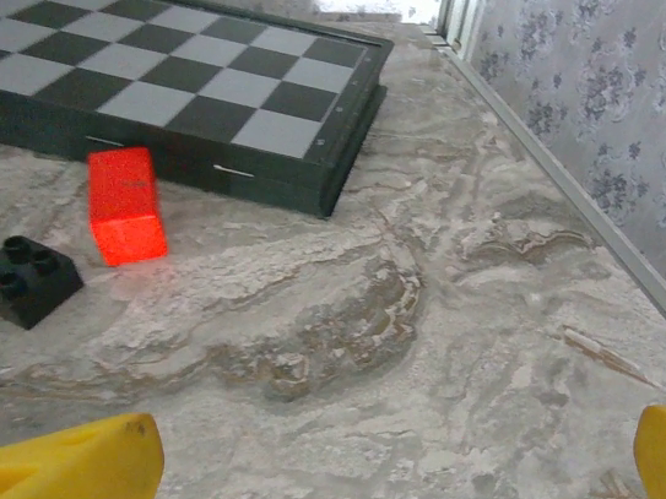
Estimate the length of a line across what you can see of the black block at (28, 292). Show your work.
Real span ≈ 3.5 cm
Opposite edges: (14, 323), (50, 249)
Span in pixels = sqrt((50 - 14)^2 + (323 - 249)^2) = 82 px
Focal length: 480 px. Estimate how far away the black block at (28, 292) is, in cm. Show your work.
Depth = focal length * real span / span in pixels = 480 * 3.5 / 82 = 20.5 cm
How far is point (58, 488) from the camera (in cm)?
6.8
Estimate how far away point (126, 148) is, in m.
0.263
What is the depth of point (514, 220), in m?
0.317
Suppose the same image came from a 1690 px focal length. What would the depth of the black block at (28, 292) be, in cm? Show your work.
Depth = focal length * real span / span in pixels = 1690 * 3.5 / 82 = 72.1 cm
